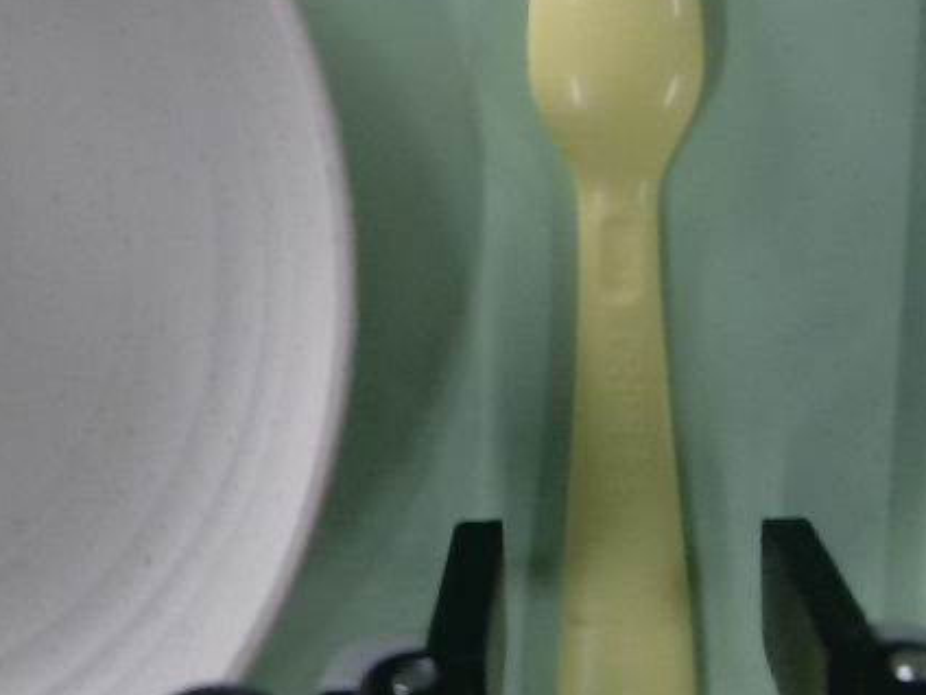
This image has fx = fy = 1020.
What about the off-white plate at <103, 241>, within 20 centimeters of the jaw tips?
Yep.

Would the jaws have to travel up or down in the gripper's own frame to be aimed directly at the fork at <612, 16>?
up

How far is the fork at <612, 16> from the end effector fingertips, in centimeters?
8.9

